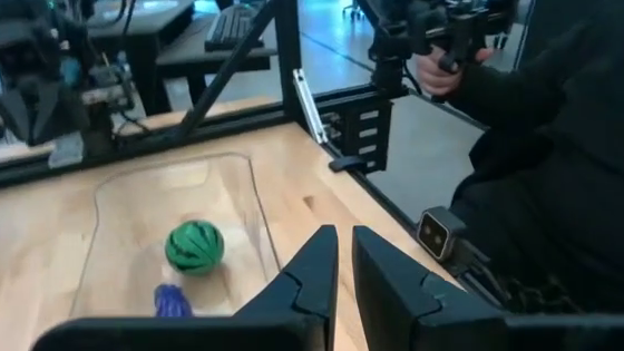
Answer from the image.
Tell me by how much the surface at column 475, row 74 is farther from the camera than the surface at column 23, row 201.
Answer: Around 156 millimetres
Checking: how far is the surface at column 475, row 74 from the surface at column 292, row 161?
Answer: Around 408 millimetres
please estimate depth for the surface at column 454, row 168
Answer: Around 2169 millimetres
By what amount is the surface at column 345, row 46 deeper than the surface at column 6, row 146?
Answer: Around 3532 millimetres
